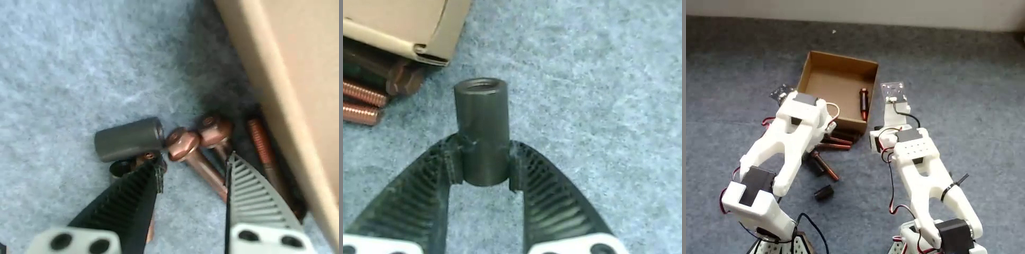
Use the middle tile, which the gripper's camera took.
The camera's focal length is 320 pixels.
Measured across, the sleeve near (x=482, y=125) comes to 1.8 cm.
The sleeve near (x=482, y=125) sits 10.7 cm from the camera.
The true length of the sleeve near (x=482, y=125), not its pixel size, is 3.9 cm.
